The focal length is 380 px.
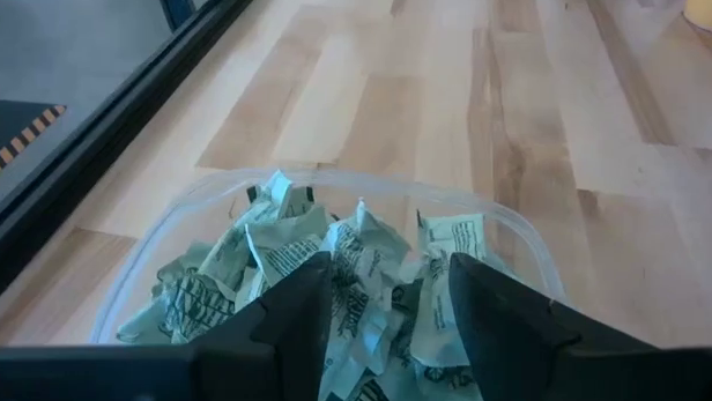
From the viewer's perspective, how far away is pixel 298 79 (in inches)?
11.01

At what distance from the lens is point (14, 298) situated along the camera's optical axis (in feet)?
0.576

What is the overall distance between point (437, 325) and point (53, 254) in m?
0.196

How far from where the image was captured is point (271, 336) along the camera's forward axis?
0.197 ft

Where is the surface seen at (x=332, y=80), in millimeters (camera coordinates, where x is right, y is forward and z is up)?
(-17, 276, 89)

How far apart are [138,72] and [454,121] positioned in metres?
0.223

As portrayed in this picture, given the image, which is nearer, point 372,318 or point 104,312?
point 372,318

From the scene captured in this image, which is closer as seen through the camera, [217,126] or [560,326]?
[560,326]

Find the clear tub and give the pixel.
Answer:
(210, 200)

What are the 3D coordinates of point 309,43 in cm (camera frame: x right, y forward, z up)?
(-3.9, 31.2, 13.1)

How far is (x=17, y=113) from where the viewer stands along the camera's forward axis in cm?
171.1

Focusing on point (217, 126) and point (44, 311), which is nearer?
point (44, 311)

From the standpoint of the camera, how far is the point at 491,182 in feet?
0.679

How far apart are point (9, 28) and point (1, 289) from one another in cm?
312.1

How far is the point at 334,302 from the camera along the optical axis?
0.115 m

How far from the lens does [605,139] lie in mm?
223

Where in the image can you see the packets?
[355, 274]

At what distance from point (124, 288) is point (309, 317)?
0.144 meters

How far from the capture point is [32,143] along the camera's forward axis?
5.394 ft
